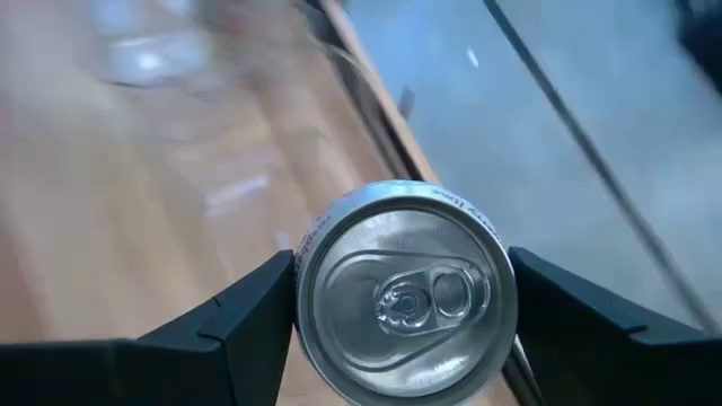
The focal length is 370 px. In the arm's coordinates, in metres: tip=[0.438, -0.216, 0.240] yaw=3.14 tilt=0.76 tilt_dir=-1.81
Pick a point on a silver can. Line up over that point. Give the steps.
Silver can: pixel (405, 287)
Where the gripper would land: (403, 266)
Offset right in the image ≈ -0.005 m
Offset up in the image ≈ -0.009 m
Image right, in the arm's axes = (cos(yaw), sin(yaw)) = (cos(3.14), sin(3.14)) = (-1.000, 0.002)
Image up, in the arm's axes = (-sin(yaw), cos(yaw)) = (-0.002, -1.000)
Move = offset right × image right + offset up × image up = -0.005 × (-1.000, 0.002) + (-0.009) × (-0.002, -1.000) = (0.005, 0.009) m
Target = tip + move = (0.438, -0.216) + (0.005, 0.009) = (0.443, -0.207) m
Distance to move = √(0.005² + 0.009²) = 0.010 m
Lined up already (within 0.02 m)? 0.010 < 0.02, so yes
